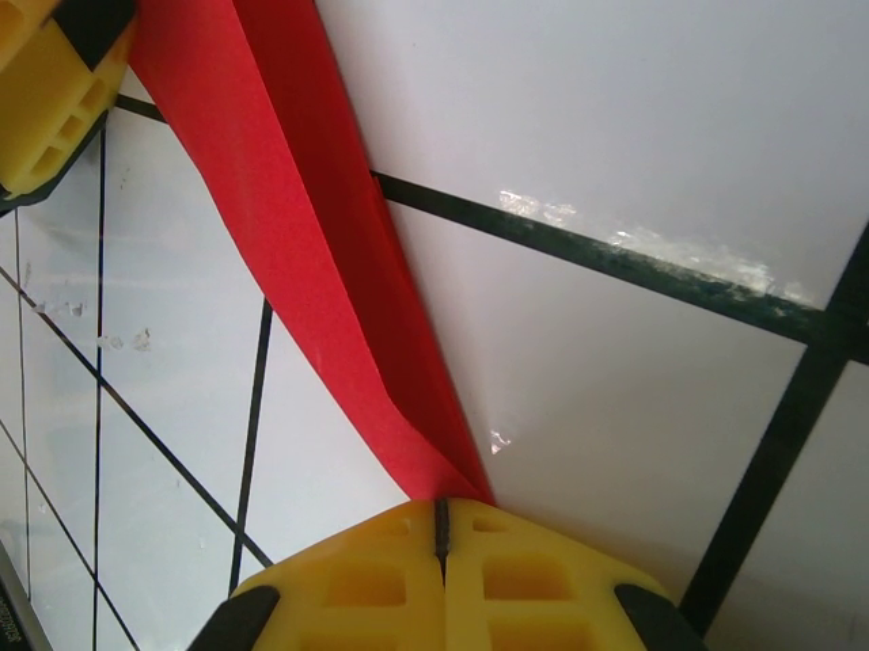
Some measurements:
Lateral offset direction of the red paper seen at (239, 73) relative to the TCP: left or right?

Left for the red paper seen at (239, 73).

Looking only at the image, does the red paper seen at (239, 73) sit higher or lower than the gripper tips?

The red paper seen at (239, 73) is higher in the image.

